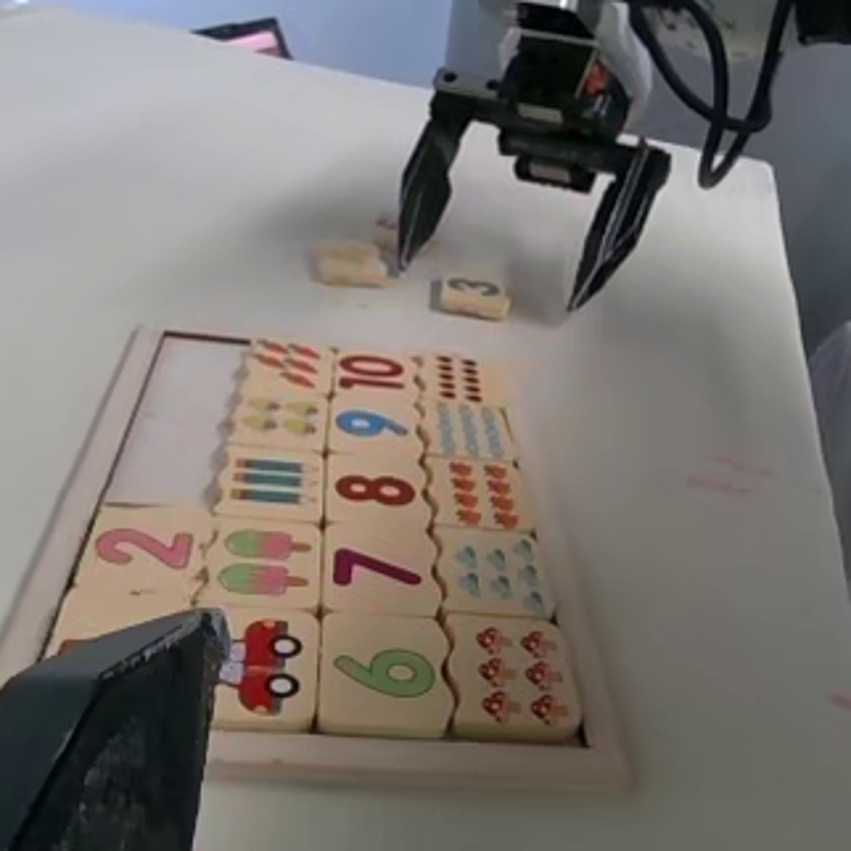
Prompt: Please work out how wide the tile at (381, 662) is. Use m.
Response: About 0.026 meters

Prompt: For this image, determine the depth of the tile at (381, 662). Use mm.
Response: About 224 millimeters

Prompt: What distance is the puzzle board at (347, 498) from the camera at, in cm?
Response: About 27.5 centimeters

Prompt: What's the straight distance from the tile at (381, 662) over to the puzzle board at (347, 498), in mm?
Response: About 64 millimeters

